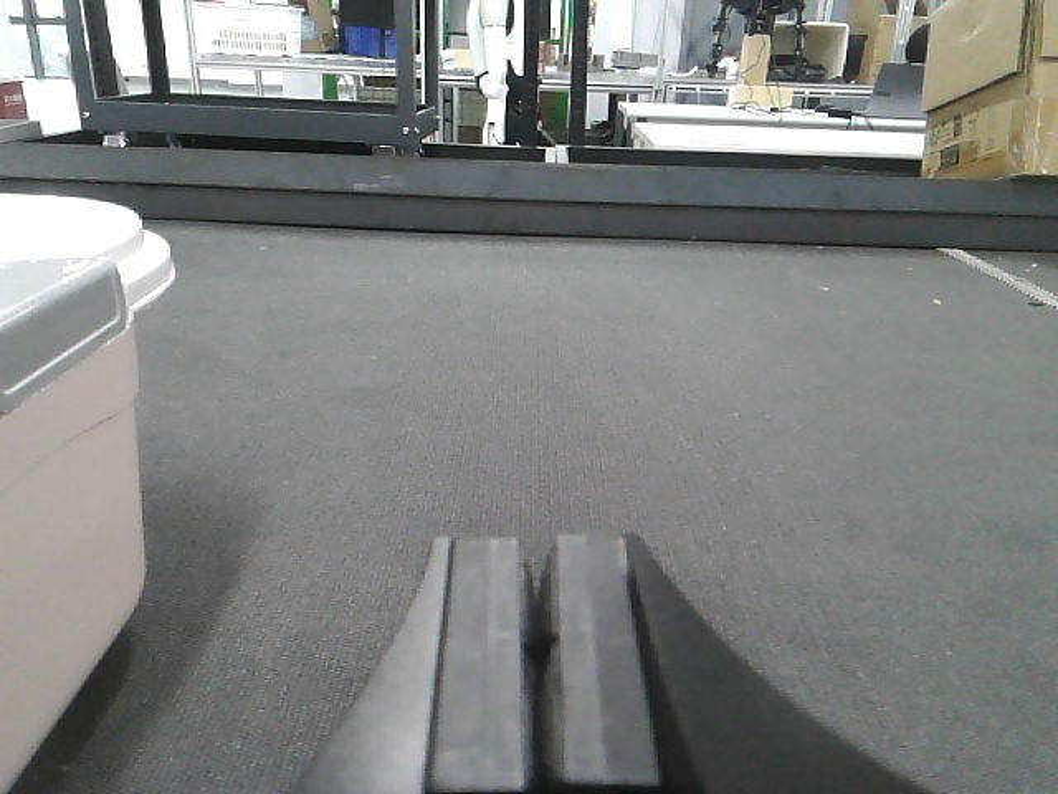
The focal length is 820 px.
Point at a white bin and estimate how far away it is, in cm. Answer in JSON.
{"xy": [83, 265], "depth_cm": 24.2}
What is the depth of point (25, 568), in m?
0.233
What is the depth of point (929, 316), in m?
0.728
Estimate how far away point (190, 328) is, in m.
0.634
